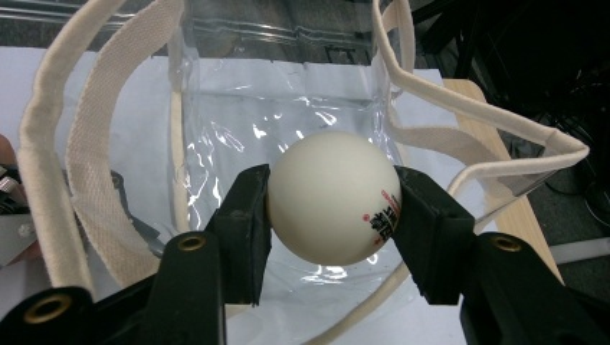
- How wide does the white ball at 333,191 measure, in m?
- About 0.036 metres
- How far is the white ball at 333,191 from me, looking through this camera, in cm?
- About 7.9 centimetres
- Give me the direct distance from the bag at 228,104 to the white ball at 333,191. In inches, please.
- About 10.8 inches
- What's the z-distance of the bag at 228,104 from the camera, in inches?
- About 12.9 inches
